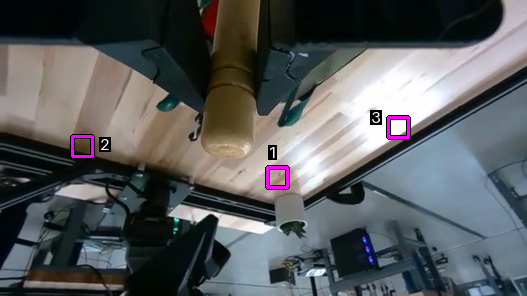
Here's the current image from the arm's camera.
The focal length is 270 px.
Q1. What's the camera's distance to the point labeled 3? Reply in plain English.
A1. 512 mm from the camera.

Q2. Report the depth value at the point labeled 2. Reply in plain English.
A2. Around 476 mm.

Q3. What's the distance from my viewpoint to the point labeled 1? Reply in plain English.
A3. About 620 mm from the camera.

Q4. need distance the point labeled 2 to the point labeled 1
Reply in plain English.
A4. About 394 mm apart.

